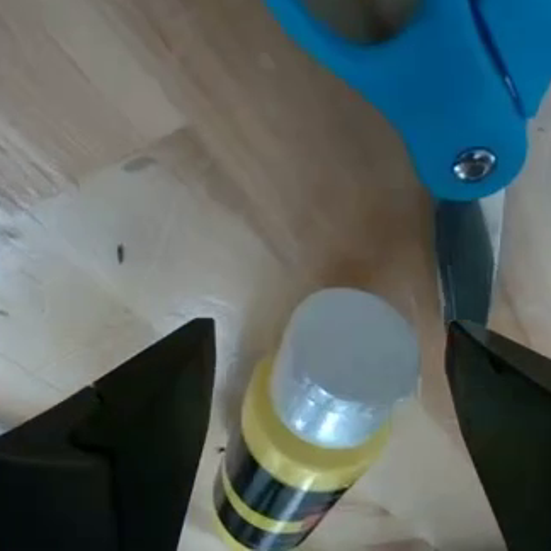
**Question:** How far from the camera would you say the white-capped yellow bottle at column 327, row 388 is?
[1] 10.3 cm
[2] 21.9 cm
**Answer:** [1]

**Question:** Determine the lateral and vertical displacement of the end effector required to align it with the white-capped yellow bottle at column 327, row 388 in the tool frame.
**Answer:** 0.2 cm to the left, 0.5 cm down

